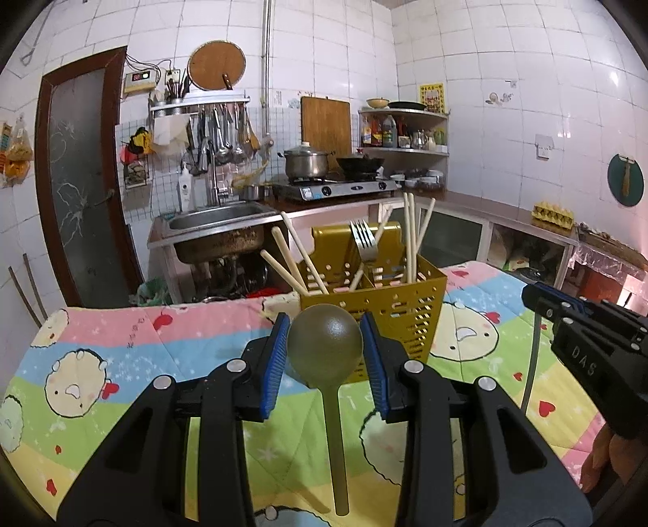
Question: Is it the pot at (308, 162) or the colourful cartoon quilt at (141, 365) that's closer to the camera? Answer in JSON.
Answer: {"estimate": "colourful cartoon quilt"}

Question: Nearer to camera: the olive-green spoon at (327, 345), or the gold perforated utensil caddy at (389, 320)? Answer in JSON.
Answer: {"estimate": "olive-green spoon"}

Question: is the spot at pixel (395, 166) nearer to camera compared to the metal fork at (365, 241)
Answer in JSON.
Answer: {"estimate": false}

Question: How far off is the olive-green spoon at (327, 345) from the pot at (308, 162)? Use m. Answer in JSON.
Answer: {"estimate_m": 1.272}

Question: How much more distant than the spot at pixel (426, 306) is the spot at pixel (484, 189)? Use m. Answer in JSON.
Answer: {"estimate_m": 1.356}

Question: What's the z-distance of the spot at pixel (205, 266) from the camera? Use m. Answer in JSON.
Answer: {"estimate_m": 1.420}

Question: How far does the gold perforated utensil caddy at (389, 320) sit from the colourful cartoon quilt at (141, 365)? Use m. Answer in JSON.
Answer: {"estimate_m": 0.331}

